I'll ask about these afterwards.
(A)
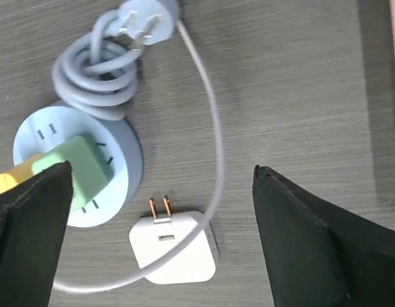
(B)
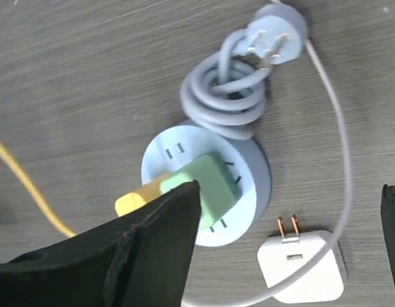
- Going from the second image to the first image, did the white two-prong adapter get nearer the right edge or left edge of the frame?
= left edge
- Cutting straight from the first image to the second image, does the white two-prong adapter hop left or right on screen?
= right
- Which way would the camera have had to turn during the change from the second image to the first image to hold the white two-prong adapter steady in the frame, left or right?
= left
